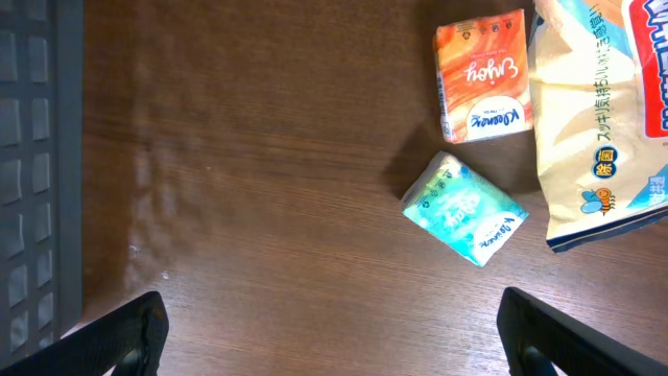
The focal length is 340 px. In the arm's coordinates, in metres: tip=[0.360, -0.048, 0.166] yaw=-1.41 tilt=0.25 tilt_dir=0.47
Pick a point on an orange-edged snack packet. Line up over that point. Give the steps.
Orange-edged snack packet: pixel (481, 43)
Spot straight below the gripper: (351, 183)
Offset right in the image ≈ 0.080 m
Offset up in the image ≈ 0.096 m
Image right, in the arm's axes = (cos(yaw), sin(yaw)) = (cos(-1.41), sin(-1.41)) = (0.160, -0.987)
Image up, in the arm's axes = (-sin(yaw), cos(yaw)) = (0.987, 0.160)
Move = offset right × image right + offset up × image up = 0.080 × (0.160, -0.987) + 0.096 × (0.987, 0.160) = (0.108, -0.064) m
New position = tip + move = (0.360, -0.048) + (0.108, -0.064) = (0.468, -0.112) m
Distance to move = √(0.108² + (-0.064)²) = 0.126 m
Lined up already (within 0.02 m)? 0.126 ≥ 0.02, so no
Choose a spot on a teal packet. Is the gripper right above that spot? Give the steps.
Teal packet: pixel (455, 205)
Spot straight below the gripper: (351, 183)
Offset right in the image ≈ 0.074 m
Offset up in the image ≈ -0.008 m
Image right, in the arm's axes = (cos(yaw), sin(yaw)) = (cos(-1.41), sin(-1.41)) = (0.160, -0.987)
Image up, in the arm's axes = (-sin(yaw), cos(yaw)) = (0.987, 0.160)
Move = offset right × image right + offset up × image up = 0.074 × (0.160, -0.987) + (-0.008) × (0.987, 0.160) = (0.004, -0.074) m
New position = tip + move = (0.360, -0.048) + (0.004, -0.074) = (0.364, -0.122) m
Distance to move = √(0.004² + (-0.074)²) = 0.074 m
Lined up (within 0.02 m)? 0.074 ≥ 0.02, so no
